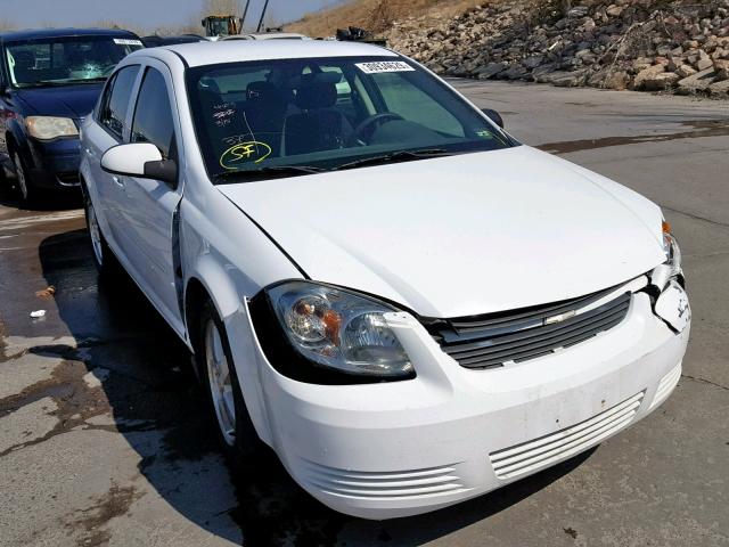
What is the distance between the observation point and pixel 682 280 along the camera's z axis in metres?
3.19

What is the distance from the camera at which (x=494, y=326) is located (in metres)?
2.46

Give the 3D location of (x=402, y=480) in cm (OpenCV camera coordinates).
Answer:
(11, 62, 236)

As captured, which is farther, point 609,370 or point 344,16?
point 344,16

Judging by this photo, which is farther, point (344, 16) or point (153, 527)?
point (344, 16)

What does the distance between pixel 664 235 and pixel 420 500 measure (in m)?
1.53

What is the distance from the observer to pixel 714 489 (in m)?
2.90

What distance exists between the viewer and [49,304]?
5516 millimetres

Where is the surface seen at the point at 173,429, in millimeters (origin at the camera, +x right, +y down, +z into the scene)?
(-867, 706, 3580)

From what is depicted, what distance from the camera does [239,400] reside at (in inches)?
111

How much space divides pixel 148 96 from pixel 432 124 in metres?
1.54

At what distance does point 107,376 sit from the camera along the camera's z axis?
4219 mm

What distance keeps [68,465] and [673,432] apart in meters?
2.54

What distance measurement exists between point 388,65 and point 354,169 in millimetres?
1154

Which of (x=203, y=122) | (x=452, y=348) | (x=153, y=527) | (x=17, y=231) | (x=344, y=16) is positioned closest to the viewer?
(x=452, y=348)

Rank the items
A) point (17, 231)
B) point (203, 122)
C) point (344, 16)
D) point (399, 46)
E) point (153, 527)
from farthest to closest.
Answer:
point (344, 16) > point (399, 46) > point (17, 231) > point (203, 122) > point (153, 527)

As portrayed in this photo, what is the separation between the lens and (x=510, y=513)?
281 centimetres

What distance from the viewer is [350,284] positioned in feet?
8.25

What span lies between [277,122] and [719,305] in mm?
2784

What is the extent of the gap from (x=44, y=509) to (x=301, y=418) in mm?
1287

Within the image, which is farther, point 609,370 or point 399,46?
point 399,46

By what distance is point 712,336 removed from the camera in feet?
13.8

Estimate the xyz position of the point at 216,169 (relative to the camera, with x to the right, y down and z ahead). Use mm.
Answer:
(-638, -451, 3410)
